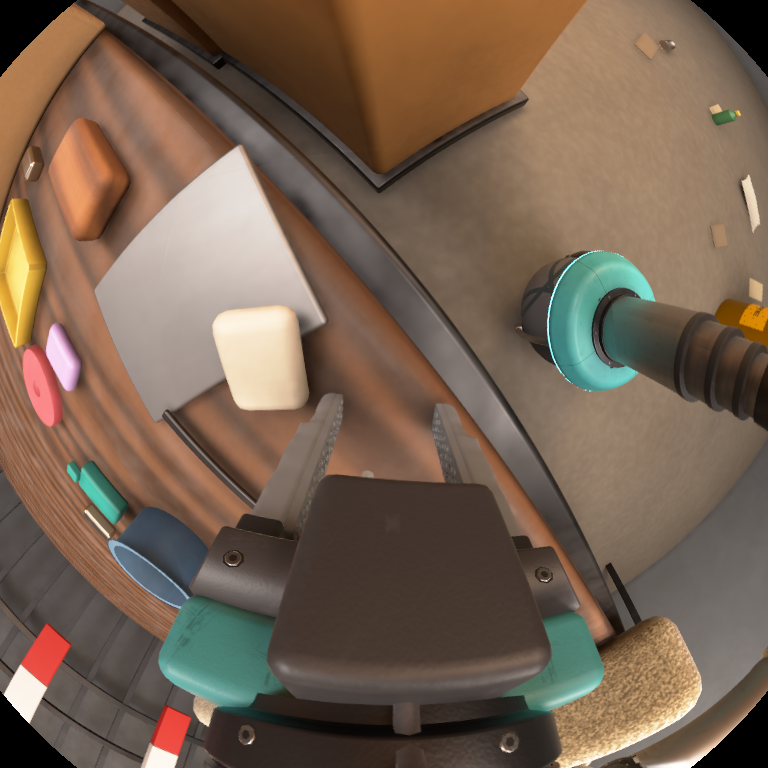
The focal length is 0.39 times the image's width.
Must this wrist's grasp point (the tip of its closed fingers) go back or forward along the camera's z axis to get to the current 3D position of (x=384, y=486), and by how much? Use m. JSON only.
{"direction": "back", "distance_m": 0.121}

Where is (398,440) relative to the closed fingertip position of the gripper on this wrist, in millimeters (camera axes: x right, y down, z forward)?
(6, 18, 6)

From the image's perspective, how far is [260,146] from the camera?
15.5cm

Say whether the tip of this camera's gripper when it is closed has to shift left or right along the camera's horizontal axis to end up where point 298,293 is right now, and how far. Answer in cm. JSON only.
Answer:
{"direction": "left", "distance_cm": 4.5}

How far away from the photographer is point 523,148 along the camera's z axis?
713 millimetres

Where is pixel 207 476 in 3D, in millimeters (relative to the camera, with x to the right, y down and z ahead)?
(-138, 72, 196)

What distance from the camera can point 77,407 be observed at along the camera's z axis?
0.614 feet

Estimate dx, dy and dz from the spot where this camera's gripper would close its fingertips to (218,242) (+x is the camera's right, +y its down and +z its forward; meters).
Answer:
(-0.092, -0.093, -0.037)

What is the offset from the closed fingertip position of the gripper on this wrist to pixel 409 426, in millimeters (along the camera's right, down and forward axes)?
(12, 9, 2)

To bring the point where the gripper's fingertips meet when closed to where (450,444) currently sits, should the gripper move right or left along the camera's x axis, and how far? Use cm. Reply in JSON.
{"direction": "right", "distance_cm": 2.6}

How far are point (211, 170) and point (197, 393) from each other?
0.136 meters

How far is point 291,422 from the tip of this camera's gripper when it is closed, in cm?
6.0

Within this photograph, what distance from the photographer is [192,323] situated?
147 mm

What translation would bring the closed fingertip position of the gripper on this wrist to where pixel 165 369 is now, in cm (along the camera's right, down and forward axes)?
(-14.6, -2.5, -1.0)

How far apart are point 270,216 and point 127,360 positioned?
0.148 m

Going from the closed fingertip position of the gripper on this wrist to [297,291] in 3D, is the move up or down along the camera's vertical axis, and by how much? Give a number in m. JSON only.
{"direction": "up", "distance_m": 0.062}

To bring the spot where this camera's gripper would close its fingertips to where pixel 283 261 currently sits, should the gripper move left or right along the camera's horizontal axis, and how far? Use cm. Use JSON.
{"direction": "left", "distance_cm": 5.3}

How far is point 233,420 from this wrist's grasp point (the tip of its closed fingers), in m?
0.102

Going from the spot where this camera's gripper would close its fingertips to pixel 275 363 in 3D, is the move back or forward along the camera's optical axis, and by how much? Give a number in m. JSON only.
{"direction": "back", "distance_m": 0.032}

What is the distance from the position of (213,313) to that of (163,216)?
75 mm
